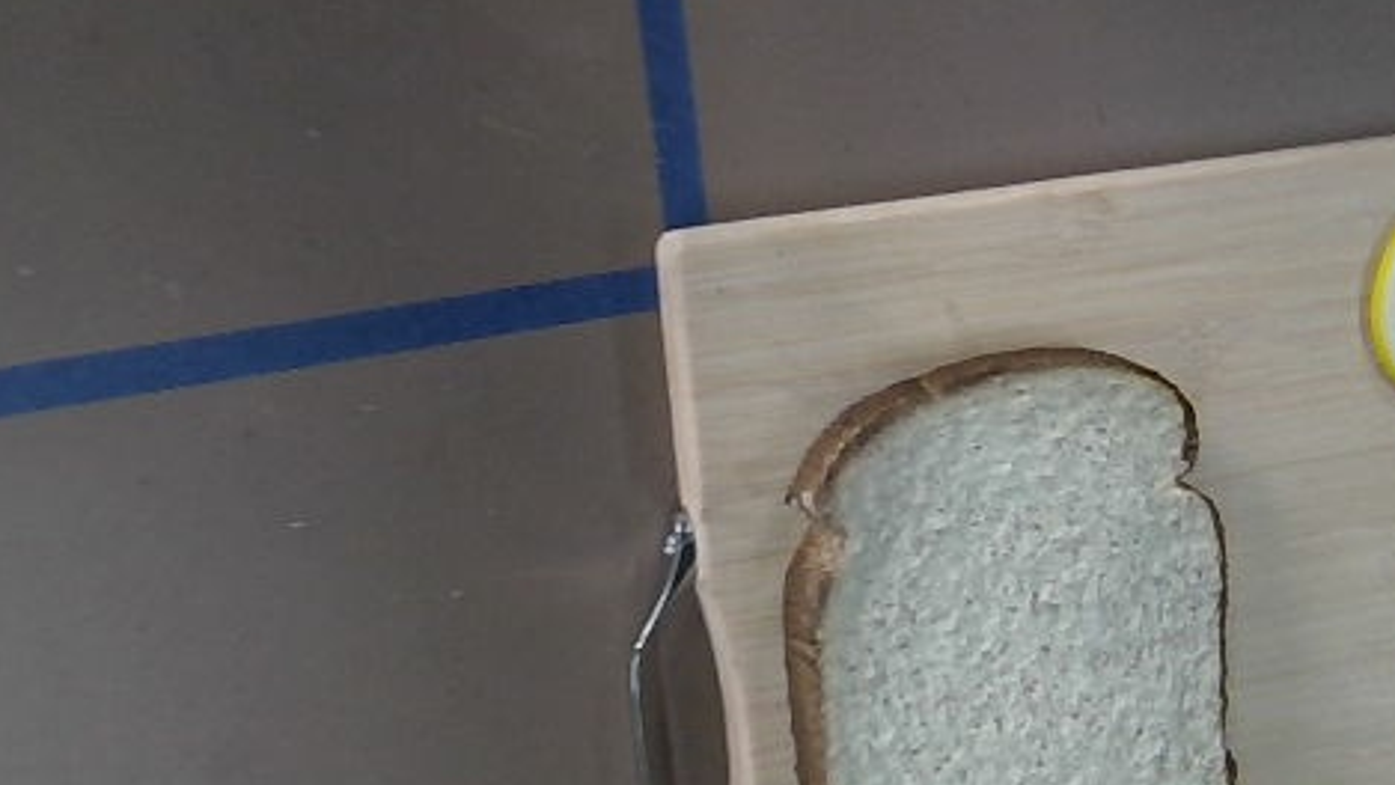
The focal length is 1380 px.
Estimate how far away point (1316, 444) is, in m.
0.338
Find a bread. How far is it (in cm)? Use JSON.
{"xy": [1006, 584], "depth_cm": 31.4}
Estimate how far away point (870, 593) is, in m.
0.307
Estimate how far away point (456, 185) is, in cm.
29.2
